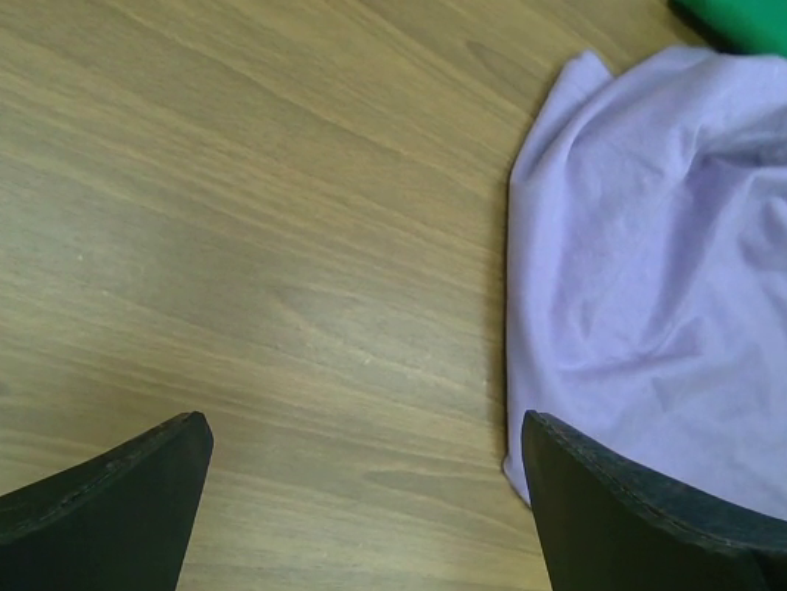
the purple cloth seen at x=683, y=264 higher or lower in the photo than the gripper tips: higher
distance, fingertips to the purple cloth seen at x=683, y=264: 29cm
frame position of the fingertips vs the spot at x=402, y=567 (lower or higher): higher
